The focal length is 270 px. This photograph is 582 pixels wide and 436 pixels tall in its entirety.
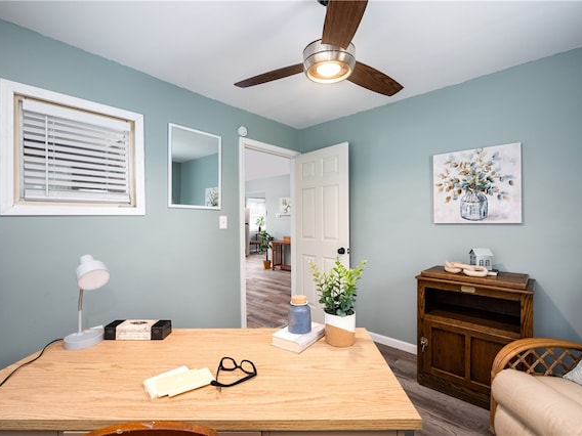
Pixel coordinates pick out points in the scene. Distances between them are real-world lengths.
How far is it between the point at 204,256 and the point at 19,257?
121cm

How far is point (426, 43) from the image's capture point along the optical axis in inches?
70.3

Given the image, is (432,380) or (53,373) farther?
(432,380)

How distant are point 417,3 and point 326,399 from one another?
6.20 ft

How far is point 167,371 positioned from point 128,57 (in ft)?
6.82

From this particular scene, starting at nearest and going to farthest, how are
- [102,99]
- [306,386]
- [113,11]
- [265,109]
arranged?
1. [306,386]
2. [113,11]
3. [102,99]
4. [265,109]

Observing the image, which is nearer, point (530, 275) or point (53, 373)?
point (53, 373)

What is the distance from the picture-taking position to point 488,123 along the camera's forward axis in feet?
7.24

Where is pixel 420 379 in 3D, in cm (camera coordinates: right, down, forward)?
(102, 128, 215)

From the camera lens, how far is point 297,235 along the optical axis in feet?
11.1

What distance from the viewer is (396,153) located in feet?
8.89

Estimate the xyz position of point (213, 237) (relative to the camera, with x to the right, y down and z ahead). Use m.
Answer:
(-0.74, 0.19, 2.58)

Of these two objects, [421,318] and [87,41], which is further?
[421,318]

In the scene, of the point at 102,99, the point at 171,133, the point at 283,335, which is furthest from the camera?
the point at 171,133

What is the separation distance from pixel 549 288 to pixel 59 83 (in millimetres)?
3632

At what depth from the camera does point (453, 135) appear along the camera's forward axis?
238cm

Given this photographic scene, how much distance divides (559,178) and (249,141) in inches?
102

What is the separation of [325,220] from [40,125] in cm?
248

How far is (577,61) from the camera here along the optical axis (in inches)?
73.2

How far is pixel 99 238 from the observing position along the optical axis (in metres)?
1.90

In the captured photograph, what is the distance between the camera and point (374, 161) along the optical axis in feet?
9.37

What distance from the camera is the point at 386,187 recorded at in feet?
9.07

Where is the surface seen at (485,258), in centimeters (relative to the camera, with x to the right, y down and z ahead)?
(148, 31, 208)
